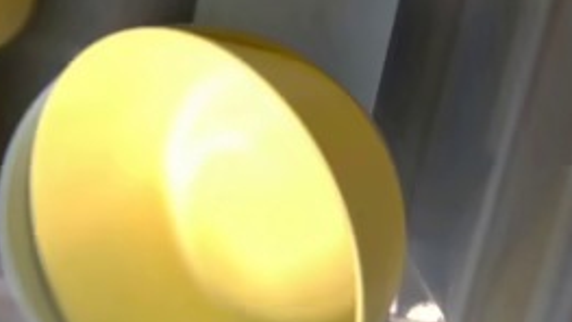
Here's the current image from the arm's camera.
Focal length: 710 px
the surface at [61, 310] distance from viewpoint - 23 cm
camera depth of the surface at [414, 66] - 26 cm
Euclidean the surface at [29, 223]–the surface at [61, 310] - 3 cm
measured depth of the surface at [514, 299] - 28 cm
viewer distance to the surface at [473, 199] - 27 cm
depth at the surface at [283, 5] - 26 cm
